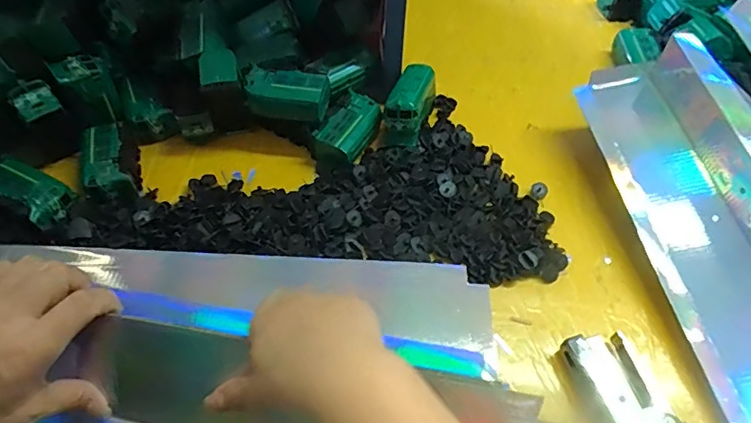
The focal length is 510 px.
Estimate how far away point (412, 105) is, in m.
0.58
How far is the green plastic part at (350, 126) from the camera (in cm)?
59.2
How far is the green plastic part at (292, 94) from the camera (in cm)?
57.0
